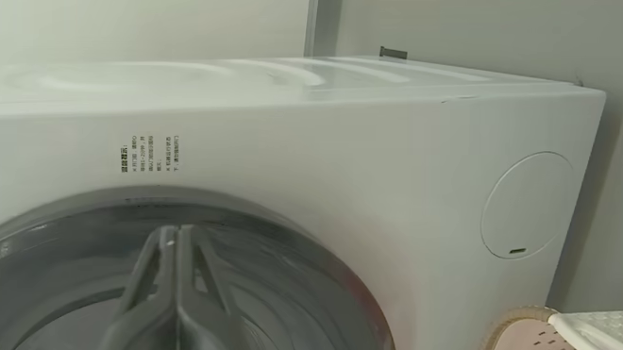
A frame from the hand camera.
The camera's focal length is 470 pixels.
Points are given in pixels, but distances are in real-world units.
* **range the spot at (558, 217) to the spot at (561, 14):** 8.9 in
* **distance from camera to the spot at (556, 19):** 23.8 in
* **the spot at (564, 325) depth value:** 15.3 in
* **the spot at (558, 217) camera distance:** 20.9 in
